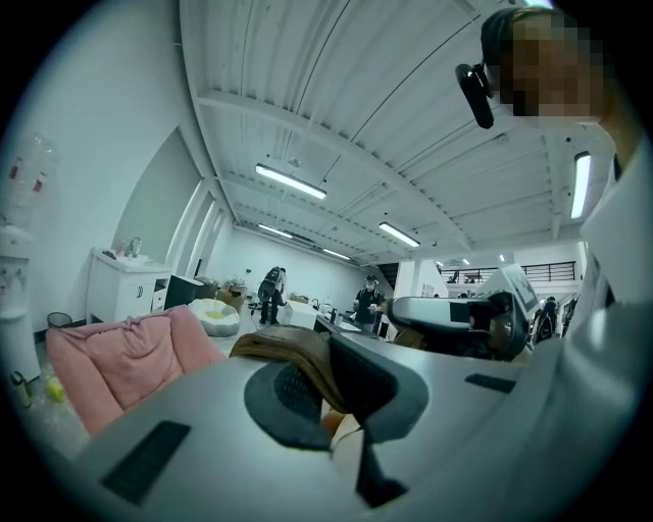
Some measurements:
> What's the depth of the surface at (422,199) in this frame in cm? No need to be exact.
209cm
> What's the z-distance of the surface at (203,183) from the camera in cm? No need to be exact.
247cm
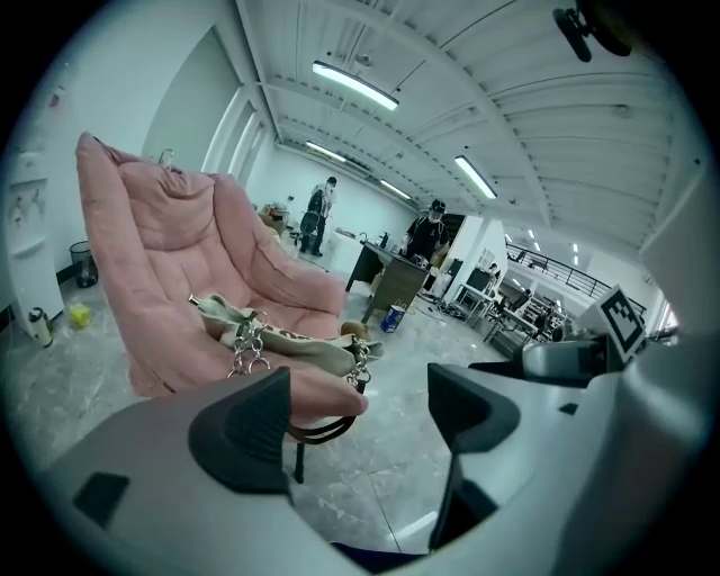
> What's the depth of the surface at (376,159) in this frame in cm? No need to be exact.
395cm
> What's the z-distance of the surface at (250,167) from the camera in cm? No need to be exact.
321cm
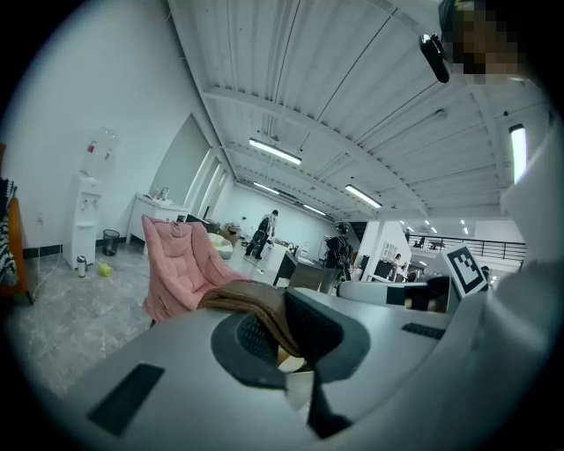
> What's the depth of the surface at (269,203) in this frame in cm? No need to be exact.
496cm
> What's the z-distance of the surface at (240,171) from the camera in cm? No need to be exact.
463cm
